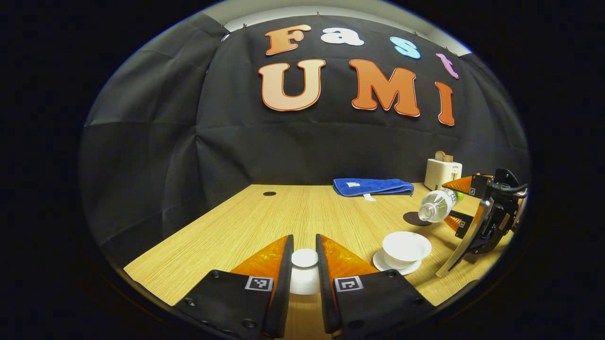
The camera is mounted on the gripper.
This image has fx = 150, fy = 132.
Guess how far the surface at (269,72) is from the lens. Use a full sentence.
=> The photo places the surface at (269,72) at a depth of 26.1 cm.
Give me the depth of the surface at (194,151). Use a full sentence.
=> The distance from the camera to the surface at (194,151) comes out to 31.7 cm.
i need the depth for the surface at (359,97)
Use a full sentence.
=> The distance between the lens and the surface at (359,97) is 27.2 cm.
Report the point-to-point distance between the surface at (292,68) and the surface at (359,97). Use a full sentence.
=> The 3D distance between the surface at (292,68) and the surface at (359,97) comes to 16.6 cm.
